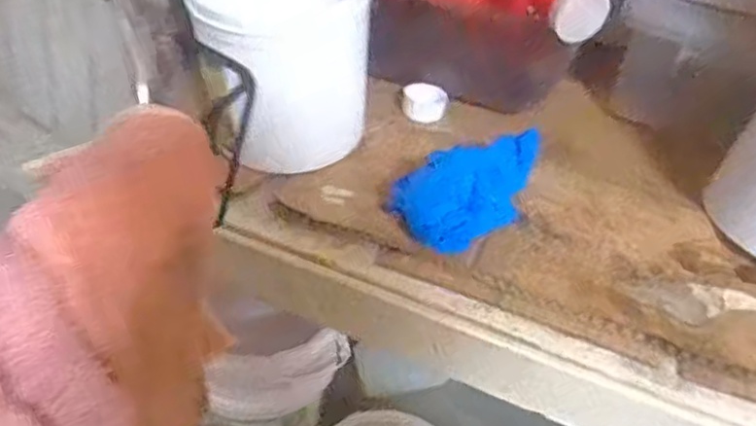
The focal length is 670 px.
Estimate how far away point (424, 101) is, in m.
0.53
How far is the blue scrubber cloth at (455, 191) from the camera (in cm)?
44.7
